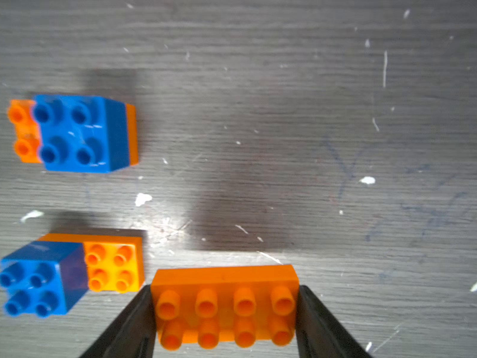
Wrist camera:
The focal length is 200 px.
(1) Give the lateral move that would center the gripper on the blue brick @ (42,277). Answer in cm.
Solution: 9.8 centimetres to the left
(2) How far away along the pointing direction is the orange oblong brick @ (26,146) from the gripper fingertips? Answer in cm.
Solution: 4.1 centimetres
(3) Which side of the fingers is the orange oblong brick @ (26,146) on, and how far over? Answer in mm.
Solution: 112 millimetres to the left
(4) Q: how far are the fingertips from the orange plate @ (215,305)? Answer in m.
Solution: 0.018 metres
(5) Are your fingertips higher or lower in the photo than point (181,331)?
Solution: higher
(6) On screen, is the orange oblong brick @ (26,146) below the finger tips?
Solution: no
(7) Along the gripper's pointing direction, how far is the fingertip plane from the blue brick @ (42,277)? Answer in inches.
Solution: 0.3 inches
